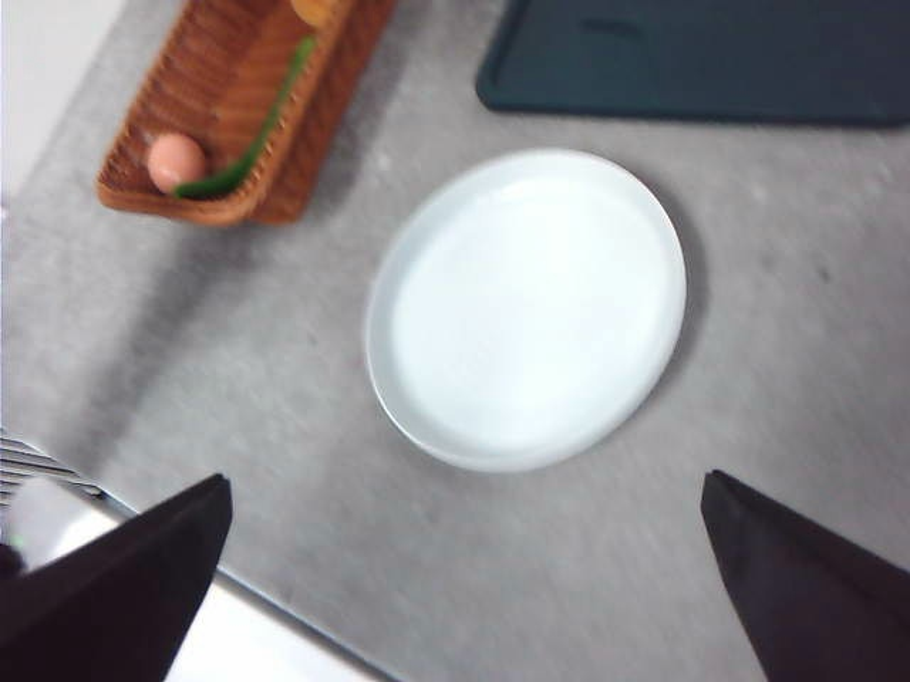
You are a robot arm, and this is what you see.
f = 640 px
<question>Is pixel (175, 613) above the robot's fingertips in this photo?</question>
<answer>no</answer>
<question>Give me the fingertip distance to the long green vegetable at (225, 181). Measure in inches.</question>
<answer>approximately 16.3 inches</answer>
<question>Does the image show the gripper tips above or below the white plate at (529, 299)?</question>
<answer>below</answer>
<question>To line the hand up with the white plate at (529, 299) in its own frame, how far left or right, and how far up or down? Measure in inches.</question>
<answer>1.4 inches to the right; 1.5 inches down</answer>
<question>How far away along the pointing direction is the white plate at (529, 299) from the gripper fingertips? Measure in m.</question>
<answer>approximately 0.240 meters</answer>
